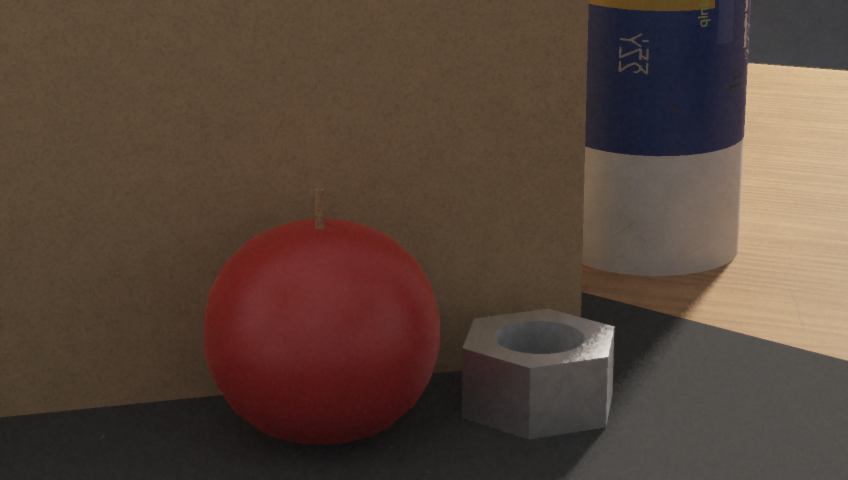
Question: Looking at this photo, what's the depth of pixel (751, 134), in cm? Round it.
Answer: 82 cm

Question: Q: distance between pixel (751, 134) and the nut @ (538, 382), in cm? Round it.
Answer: 31 cm

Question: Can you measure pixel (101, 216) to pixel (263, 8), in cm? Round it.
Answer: 7 cm

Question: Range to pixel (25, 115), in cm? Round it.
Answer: 53 cm

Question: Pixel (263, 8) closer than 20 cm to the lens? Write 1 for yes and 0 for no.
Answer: 0

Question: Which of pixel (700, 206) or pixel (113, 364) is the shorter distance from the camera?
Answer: Pixel (113, 364)

